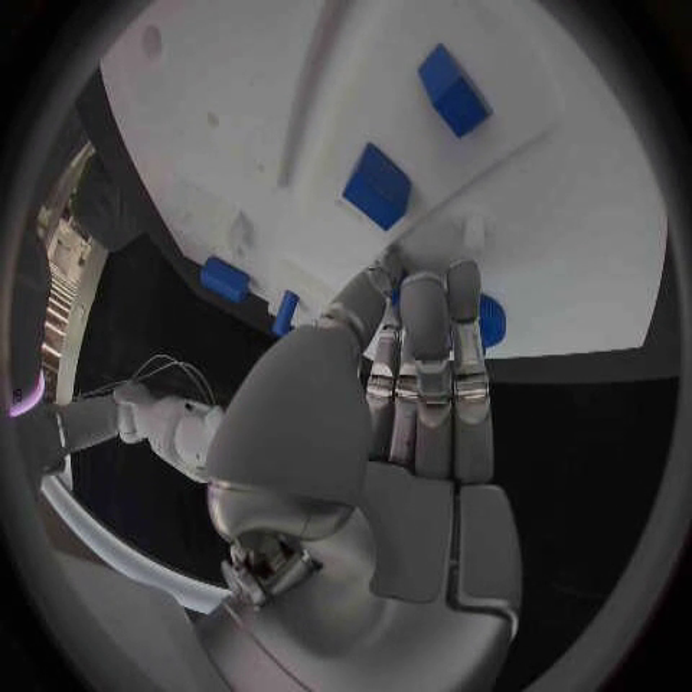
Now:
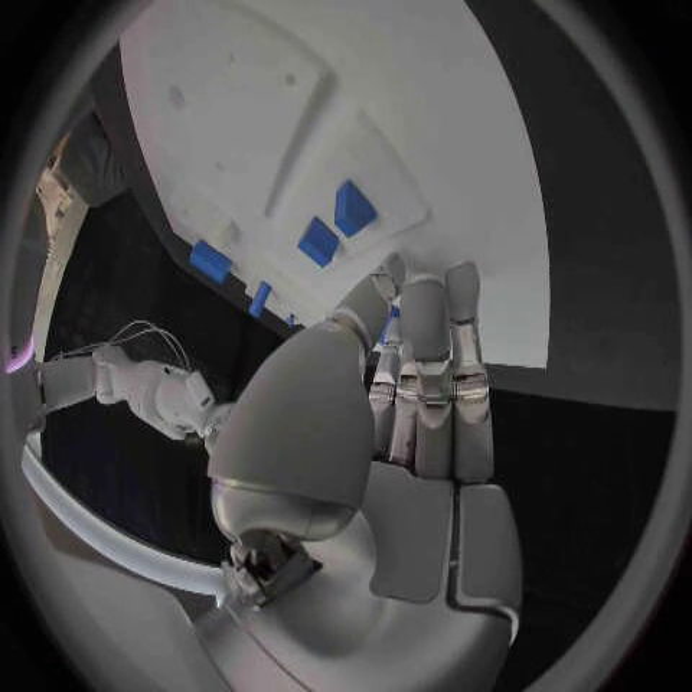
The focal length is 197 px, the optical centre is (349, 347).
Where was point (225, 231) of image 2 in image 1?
[233, 228]
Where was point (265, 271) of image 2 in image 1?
[290, 277]
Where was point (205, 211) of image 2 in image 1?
[207, 208]
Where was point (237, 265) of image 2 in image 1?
[256, 280]
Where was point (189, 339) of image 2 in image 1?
[214, 369]
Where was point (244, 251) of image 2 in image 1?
[261, 257]
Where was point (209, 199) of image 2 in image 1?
[210, 190]
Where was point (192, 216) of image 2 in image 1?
[193, 220]
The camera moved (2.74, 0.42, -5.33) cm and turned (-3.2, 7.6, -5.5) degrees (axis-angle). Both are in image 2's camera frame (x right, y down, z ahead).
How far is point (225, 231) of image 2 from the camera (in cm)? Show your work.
Same point in image 1: (233, 228)
Lens distortion: too large to triangulate
Estimated depth: about 16.3 cm
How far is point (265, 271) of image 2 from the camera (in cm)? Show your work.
Same point in image 1: (290, 277)
Lens distortion: too large to triangulate
Estimated depth: about 22.0 cm
